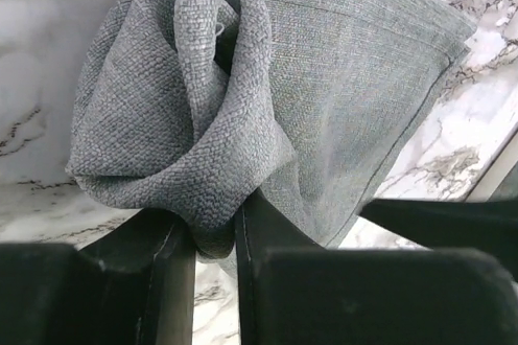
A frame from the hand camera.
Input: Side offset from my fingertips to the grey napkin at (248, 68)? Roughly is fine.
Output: 1 cm right to line up with the grey napkin.
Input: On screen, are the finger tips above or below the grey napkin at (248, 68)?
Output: The finger tips appear below the grey napkin at (248, 68) in the image.
